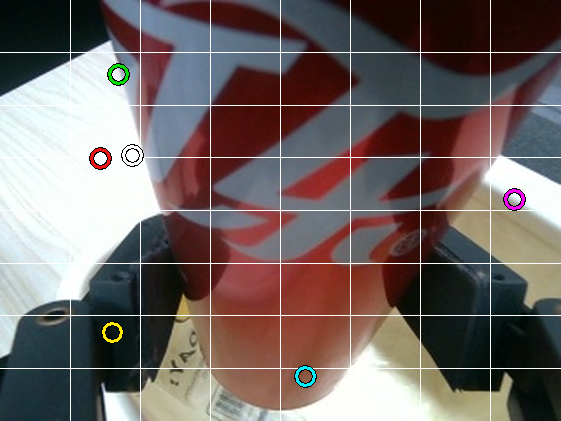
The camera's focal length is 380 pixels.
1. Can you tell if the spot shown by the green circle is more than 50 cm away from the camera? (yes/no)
No
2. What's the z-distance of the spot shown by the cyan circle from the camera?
9.2 cm
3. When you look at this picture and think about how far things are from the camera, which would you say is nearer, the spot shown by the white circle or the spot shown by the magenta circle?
The spot shown by the magenta circle
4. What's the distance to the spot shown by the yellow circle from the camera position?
6.7 cm
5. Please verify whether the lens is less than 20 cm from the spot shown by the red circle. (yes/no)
No
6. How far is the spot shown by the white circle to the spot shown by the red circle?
2.9 cm
